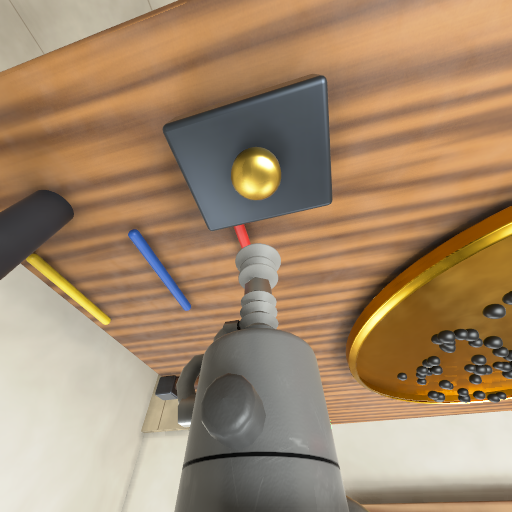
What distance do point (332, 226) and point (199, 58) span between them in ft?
0.86

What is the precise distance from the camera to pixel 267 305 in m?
0.09

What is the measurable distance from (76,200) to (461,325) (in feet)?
2.50

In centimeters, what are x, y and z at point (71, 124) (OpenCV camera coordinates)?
(-21.1, -15.1, 26.1)

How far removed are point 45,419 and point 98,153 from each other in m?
1.55

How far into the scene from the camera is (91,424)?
1.37m

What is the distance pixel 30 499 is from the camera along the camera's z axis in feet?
3.40

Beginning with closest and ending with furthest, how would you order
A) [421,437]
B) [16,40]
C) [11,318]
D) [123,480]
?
[16,40] < [11,318] < [421,437] < [123,480]

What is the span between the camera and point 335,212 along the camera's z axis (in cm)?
33.7

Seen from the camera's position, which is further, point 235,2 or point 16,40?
point 16,40

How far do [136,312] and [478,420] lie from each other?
1.98 metres

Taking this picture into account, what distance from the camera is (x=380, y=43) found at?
21.9cm

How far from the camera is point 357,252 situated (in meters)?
0.39

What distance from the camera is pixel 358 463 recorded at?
134.0cm

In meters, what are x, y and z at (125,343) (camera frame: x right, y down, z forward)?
(-0.328, 0.220, 0.572)

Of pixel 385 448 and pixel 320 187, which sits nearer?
pixel 320 187

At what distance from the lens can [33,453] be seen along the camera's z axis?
1.08 m

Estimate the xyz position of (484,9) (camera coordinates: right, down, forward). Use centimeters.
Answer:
(20.5, -22.2, 20.5)

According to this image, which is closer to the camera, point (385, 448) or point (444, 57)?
point (444, 57)

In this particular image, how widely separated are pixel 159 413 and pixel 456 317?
2.08 meters

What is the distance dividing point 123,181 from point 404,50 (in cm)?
34.7

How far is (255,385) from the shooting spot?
0.186 ft

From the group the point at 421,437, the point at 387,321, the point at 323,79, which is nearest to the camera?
the point at 323,79
